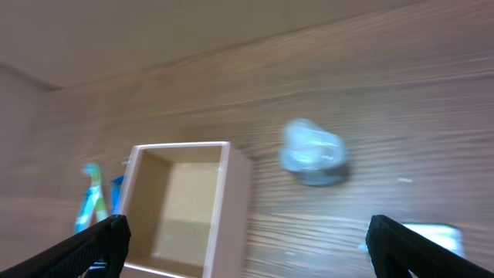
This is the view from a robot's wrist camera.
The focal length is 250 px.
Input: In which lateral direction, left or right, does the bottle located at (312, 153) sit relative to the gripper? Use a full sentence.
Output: The lateral correction needed for the bottle located at (312, 153) is to the right.
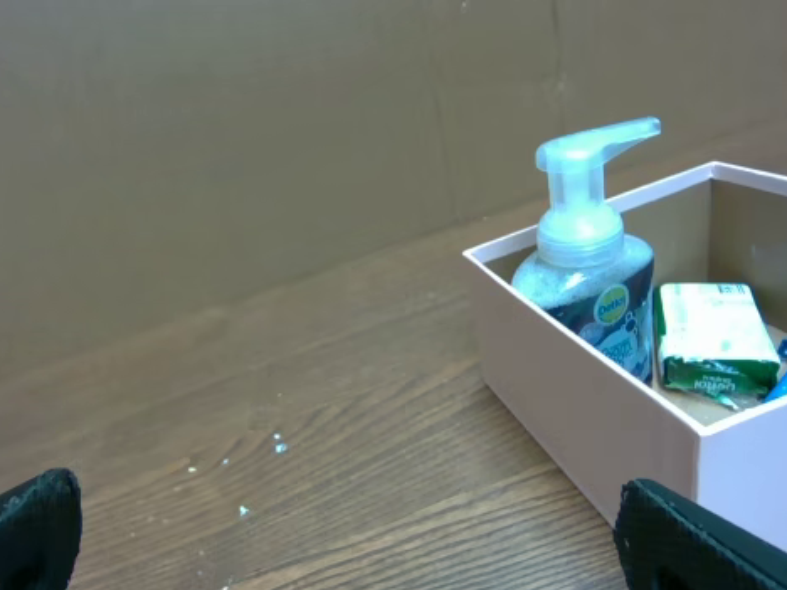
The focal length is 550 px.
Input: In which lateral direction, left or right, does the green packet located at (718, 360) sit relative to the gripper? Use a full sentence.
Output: The lateral correction needed for the green packet located at (718, 360) is to the right.
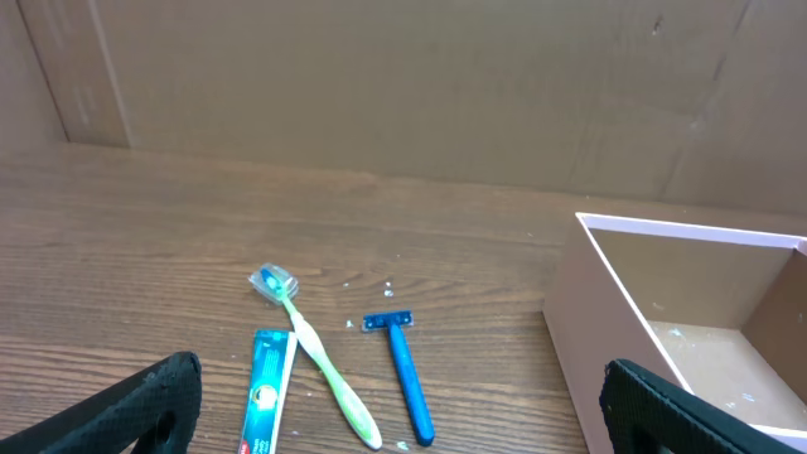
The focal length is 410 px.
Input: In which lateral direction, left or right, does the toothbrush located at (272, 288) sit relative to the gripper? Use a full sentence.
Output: The lateral correction needed for the toothbrush located at (272, 288) is to the left.
